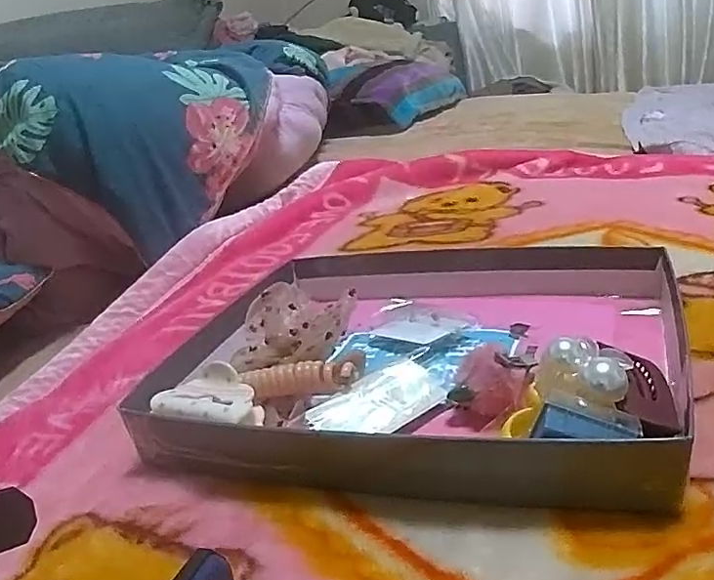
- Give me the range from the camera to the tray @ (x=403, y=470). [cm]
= 25.4
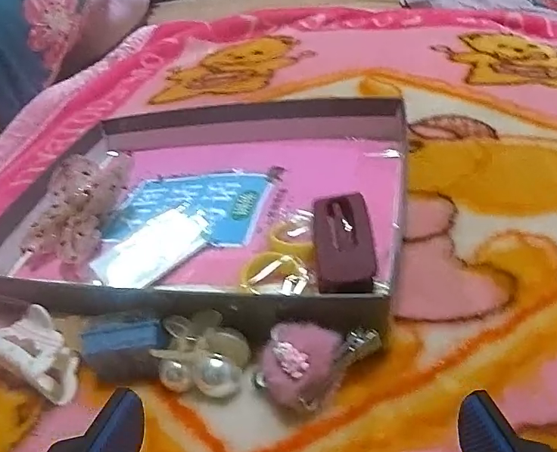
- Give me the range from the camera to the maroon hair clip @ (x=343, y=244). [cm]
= 25.3
